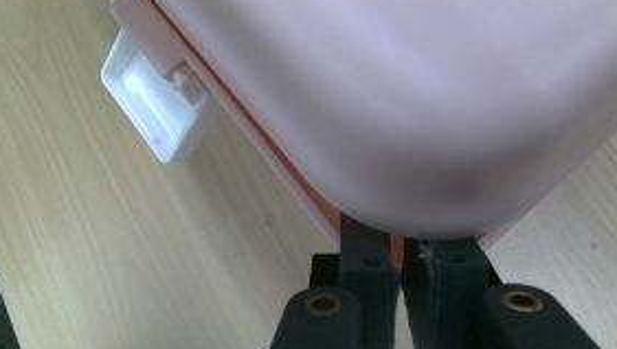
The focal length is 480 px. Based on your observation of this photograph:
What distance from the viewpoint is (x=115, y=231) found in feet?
0.900

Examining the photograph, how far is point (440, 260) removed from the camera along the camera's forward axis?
8.0cm

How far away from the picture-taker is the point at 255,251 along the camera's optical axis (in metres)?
0.252

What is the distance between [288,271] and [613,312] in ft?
0.515

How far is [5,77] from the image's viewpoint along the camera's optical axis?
32.3 cm

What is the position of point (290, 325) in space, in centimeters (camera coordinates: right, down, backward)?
(-0.2, 2.1, -6.6)

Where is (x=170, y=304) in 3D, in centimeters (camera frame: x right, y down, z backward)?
(-7.2, 6.8, -25.5)

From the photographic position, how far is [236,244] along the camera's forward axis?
25.6 cm

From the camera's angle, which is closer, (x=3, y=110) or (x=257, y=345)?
(x=257, y=345)

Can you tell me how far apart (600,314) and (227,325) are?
7.13 inches

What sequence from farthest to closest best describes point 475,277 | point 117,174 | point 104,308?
point 117,174 → point 104,308 → point 475,277

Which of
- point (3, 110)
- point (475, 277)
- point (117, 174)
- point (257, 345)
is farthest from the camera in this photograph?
point (3, 110)

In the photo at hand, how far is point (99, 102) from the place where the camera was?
11.87 inches

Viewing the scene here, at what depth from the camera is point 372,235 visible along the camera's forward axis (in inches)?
3.58

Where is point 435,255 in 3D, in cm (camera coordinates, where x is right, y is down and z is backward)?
(2.3, 1.4, -8.2)

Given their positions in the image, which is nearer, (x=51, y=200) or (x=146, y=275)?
(x=146, y=275)

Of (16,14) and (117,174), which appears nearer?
(117,174)

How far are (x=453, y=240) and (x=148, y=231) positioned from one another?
0.216 metres

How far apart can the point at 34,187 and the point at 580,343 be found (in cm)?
30.7

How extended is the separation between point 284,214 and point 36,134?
166mm

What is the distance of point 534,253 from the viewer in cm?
22.1

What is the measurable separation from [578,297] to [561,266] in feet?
0.052

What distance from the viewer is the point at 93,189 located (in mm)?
285
